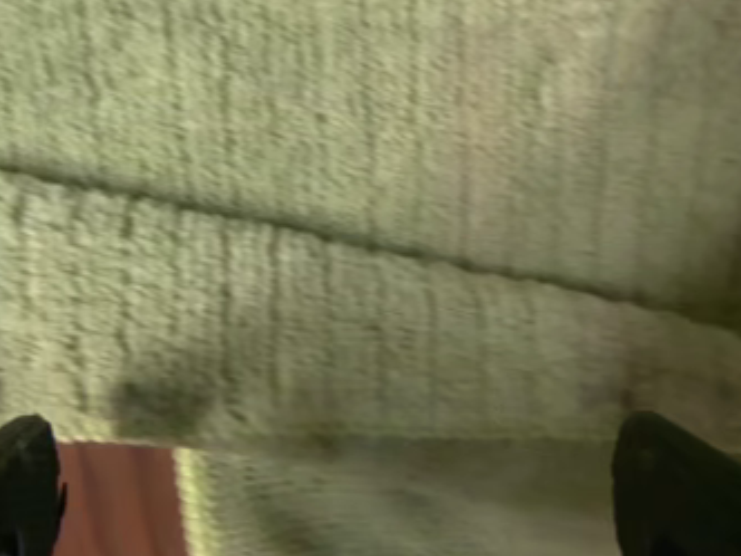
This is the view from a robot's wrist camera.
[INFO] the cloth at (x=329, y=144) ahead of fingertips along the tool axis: 5 cm
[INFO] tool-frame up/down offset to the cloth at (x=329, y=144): up: 3 cm
